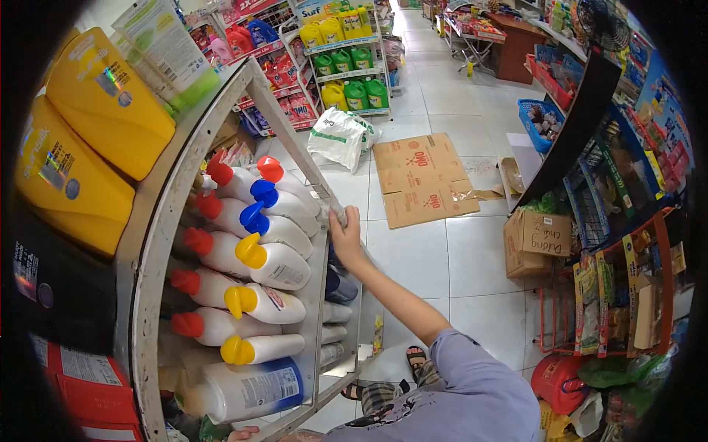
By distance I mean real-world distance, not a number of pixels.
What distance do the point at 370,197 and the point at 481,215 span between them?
752 millimetres

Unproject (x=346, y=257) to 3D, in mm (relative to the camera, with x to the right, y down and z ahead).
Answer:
(-18, 56, 382)

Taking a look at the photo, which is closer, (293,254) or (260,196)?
(260,196)

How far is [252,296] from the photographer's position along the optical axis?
245 mm

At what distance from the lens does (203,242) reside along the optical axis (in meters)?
0.244

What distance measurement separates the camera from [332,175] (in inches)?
65.94

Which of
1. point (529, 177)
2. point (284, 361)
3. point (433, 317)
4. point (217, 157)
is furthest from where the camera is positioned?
point (529, 177)

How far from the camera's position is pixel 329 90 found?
1.642m

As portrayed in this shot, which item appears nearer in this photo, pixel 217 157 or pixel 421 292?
pixel 217 157

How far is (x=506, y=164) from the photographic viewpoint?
1247 millimetres

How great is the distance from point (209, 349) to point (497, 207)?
1557 mm

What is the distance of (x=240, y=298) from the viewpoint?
0.735ft

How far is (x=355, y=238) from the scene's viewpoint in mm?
391

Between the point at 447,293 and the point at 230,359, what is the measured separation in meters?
1.207

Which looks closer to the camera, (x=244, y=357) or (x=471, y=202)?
(x=244, y=357)

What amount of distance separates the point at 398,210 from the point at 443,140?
0.731 meters

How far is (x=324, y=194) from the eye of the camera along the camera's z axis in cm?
43.4

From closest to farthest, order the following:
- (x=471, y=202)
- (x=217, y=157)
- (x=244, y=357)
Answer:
(x=244, y=357), (x=217, y=157), (x=471, y=202)

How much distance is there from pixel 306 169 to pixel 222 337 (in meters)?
0.280

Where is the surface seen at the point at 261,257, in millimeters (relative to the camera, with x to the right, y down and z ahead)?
(-121, 42, 266)

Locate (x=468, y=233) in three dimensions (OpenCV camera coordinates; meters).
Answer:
(0.678, 0.053, 1.263)

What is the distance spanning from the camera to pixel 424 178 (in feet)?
4.815

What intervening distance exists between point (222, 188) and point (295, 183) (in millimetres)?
118
